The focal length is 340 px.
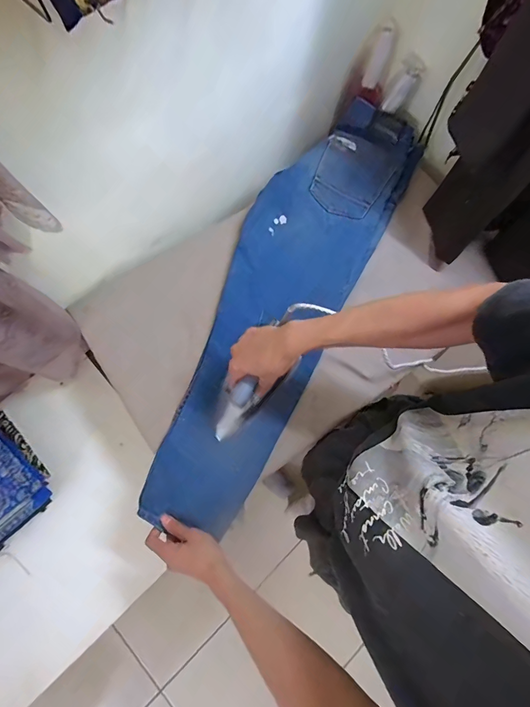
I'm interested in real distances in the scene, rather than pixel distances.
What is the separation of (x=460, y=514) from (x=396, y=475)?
0.117 metres

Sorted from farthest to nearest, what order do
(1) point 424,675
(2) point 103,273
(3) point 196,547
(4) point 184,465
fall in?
(2) point 103,273, (4) point 184,465, (3) point 196,547, (1) point 424,675

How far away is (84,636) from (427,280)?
0.970m

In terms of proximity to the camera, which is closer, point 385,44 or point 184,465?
point 184,465

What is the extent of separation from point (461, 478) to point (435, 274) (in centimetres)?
50.6

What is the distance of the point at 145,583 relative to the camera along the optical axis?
0.687m

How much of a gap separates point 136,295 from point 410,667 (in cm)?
69.8

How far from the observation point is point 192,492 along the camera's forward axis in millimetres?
604

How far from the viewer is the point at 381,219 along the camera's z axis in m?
0.723

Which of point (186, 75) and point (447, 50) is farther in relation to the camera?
point (447, 50)

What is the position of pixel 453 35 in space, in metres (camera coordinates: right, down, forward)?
(0.385, -0.650, 0.701)

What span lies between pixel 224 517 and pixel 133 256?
547 millimetres

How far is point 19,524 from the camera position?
2.081ft

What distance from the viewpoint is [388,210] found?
28.68 inches

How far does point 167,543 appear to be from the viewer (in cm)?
55.1

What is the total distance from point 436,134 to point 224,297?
58.7cm

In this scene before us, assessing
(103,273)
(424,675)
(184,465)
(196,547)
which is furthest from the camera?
(103,273)

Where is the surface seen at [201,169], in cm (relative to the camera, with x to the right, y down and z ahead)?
(-12.8, -37.1, 68.9)

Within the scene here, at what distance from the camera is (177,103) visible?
23.09 inches

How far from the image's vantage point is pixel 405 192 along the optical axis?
73.1 cm

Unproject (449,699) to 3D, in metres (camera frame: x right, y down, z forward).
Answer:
(0.116, 0.218, 0.216)

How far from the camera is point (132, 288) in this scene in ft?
2.359
